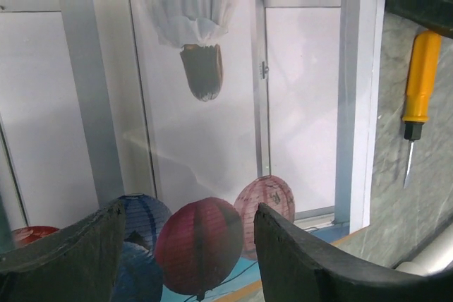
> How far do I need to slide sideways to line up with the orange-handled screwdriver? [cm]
The side-to-side move that centers the gripper on the orange-handled screwdriver is 18.9 cm to the right.
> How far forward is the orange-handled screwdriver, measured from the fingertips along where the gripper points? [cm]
The fingertips would come level with the orange-handled screwdriver after a forward move of 15.8 cm.
